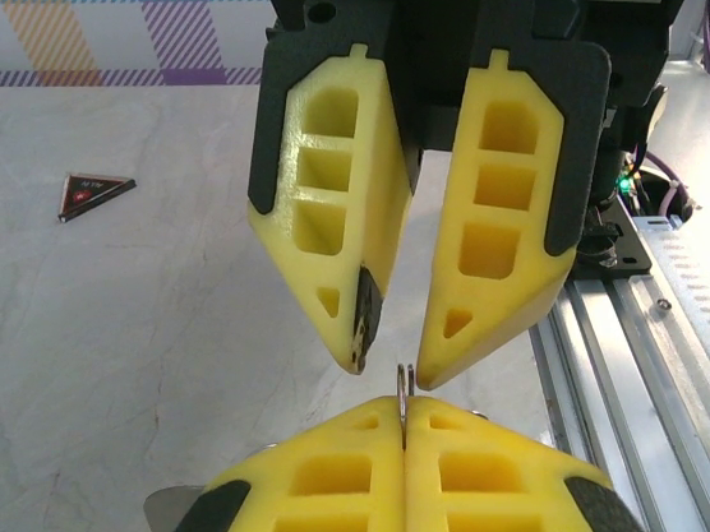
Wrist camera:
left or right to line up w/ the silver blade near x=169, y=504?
Confirmed: left.

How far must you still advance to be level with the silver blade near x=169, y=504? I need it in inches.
Still 4.0 in.

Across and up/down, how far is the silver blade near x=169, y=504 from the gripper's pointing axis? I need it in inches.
Shift 4.7 in left and 6.5 in down.

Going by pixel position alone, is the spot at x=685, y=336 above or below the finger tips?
The spot at x=685, y=336 appears above the finger tips in the photo.

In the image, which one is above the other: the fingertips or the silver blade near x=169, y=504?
In the image, the fingertips are above the silver blade near x=169, y=504.

